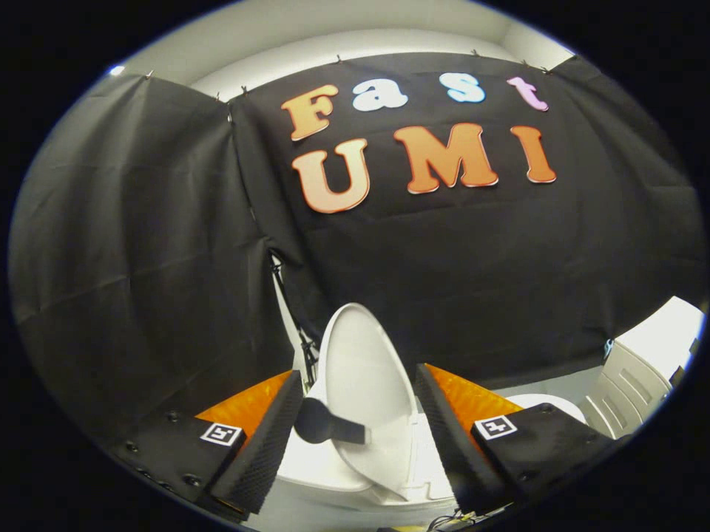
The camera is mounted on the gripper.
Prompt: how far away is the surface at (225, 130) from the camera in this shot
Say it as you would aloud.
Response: ninety centimetres

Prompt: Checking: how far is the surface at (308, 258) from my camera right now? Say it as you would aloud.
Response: one hundred twenty-three centimetres

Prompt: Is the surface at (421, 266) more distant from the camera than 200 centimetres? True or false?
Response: false

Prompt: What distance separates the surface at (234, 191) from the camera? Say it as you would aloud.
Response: ninety-nine centimetres

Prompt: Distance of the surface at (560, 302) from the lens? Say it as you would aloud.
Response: eighty-eight centimetres

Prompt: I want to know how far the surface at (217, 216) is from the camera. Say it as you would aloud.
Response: eighty-eight centimetres

